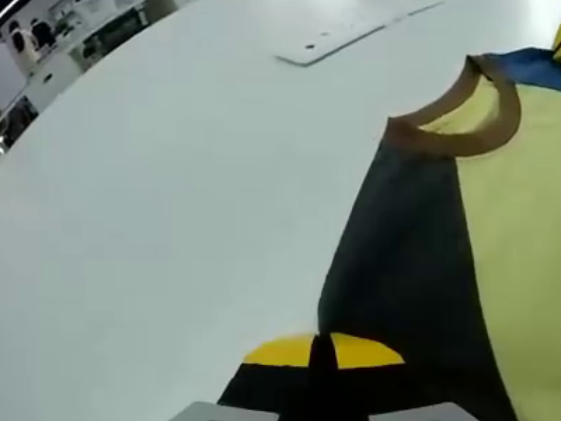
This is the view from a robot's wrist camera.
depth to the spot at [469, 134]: 17cm
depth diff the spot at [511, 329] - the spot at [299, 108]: -13cm
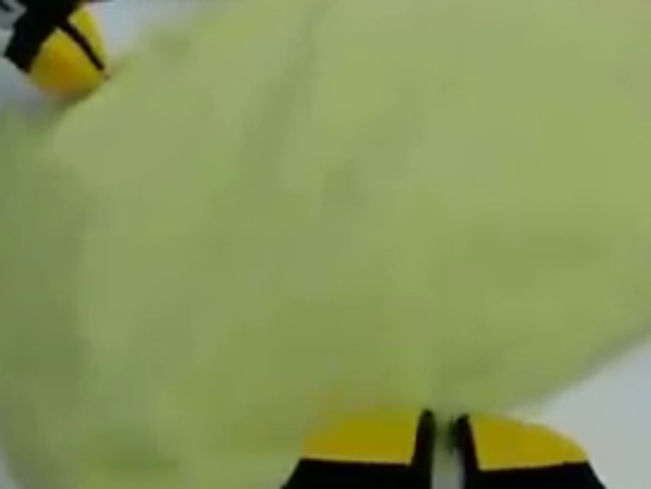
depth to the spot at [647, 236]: 13cm
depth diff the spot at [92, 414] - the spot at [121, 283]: -3cm
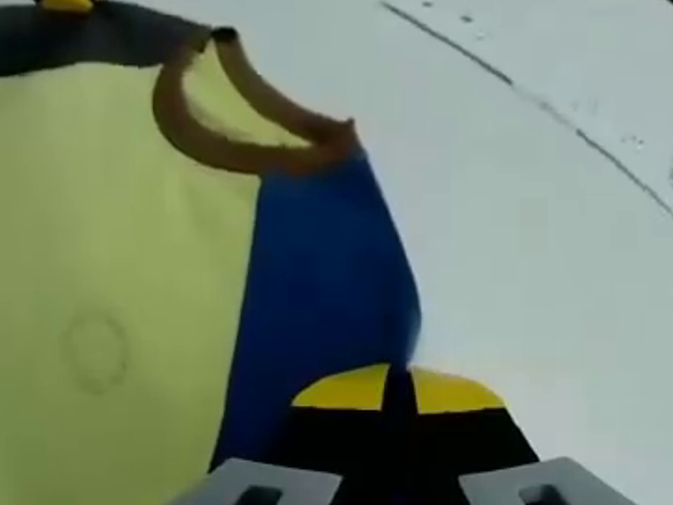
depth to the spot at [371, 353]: 13cm
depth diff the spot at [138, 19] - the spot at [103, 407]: 11cm
